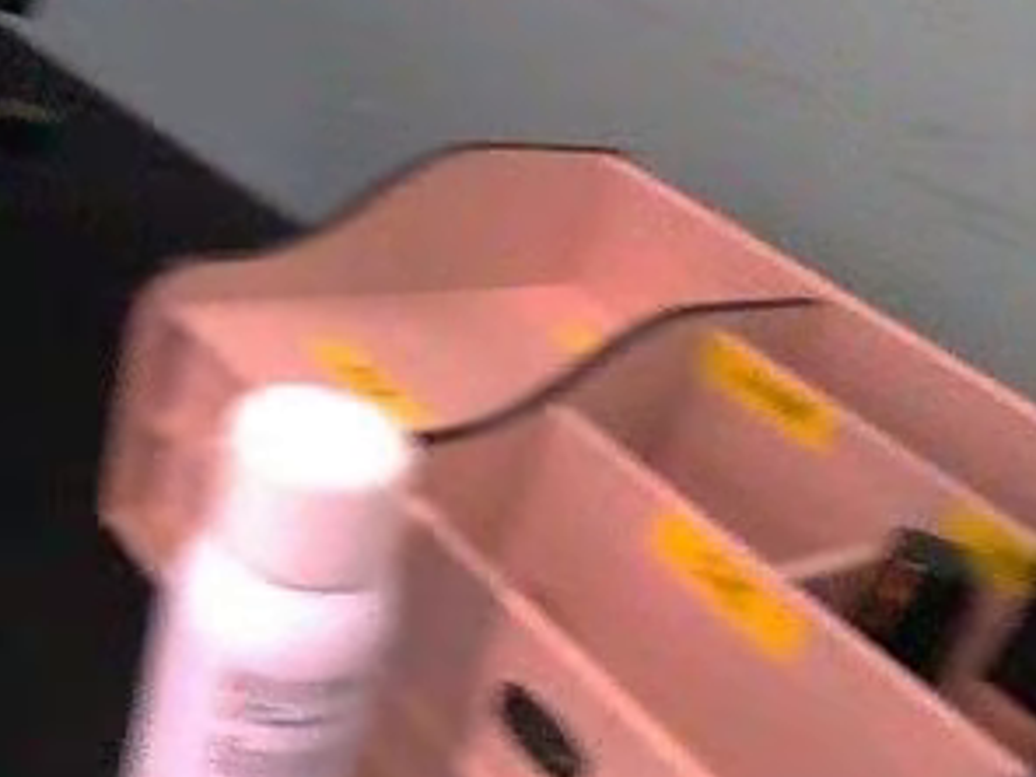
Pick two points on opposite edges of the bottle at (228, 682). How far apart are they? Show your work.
Actual size ≈ 4.5 cm
Edge pixels: (149, 659), (368, 722)
Size in the image = √((368 − 149)² + (722 − 659)²) = 228 px
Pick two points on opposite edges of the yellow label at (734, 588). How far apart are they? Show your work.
Actual size ≈ 4.9 cm
Edge pixels: (657, 522), (800, 645)
Size in the image = √((800 − 657)² + (645 − 522)²) = 189 px
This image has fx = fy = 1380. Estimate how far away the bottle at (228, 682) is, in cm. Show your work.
Distance from the camera = focal length × actual size ÷ size in the image = 1380 × 4.5 ÷ 228 = 27.2 cm
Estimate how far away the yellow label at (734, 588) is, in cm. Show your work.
Distance from the camera = focal length × actual size ÷ size in the image = 1380 × 4.9 ÷ 189 = 35.8 cm
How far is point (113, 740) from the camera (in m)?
0.375
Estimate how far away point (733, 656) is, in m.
0.345
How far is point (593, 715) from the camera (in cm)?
30.4
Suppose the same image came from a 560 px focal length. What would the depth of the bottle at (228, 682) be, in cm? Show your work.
Distance from the camera = focal length × actual size ÷ size in the image = 560 × 4.5 ÷ 228 = 11.1 cm
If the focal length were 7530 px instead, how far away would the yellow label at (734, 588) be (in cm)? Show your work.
Distance from the camera = focal length × actual size ÷ size in the image = 7530 × 4.9 ÷ 189 = 195.2 cm
